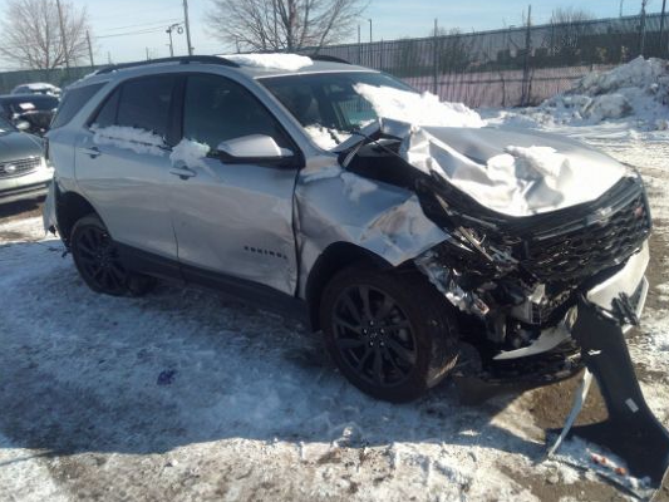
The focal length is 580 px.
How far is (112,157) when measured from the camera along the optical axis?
4.63m

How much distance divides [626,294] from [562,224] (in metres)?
0.58

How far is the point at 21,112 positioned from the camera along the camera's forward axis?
13679 mm

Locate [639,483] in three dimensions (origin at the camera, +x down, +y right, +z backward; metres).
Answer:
(1.05, 1.38, -2.59)

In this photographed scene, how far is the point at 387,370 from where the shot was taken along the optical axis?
3270mm

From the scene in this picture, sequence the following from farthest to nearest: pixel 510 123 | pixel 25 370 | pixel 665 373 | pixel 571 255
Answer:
pixel 510 123 > pixel 25 370 > pixel 665 373 > pixel 571 255

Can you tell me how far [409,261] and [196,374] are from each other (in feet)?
5.61

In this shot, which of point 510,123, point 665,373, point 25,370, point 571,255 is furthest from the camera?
point 510,123

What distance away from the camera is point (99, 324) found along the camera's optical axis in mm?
4700

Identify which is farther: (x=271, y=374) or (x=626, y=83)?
(x=626, y=83)

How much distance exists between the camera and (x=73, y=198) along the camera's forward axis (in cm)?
527

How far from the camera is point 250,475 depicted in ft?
9.48

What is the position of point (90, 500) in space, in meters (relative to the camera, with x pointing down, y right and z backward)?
(1.17, -1.15, -2.81)

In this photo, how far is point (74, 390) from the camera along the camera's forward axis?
12.4 ft

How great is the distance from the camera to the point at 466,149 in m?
3.16

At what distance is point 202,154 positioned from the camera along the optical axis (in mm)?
3908

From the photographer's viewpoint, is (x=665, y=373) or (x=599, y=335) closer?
(x=599, y=335)

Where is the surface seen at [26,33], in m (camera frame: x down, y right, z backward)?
(-17.39, -24.50, -47.56)

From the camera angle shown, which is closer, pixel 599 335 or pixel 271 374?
pixel 599 335

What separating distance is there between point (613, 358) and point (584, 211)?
0.73 meters

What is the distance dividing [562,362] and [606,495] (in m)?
0.65

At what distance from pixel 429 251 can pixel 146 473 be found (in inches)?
70.6

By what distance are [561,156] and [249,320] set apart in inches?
101
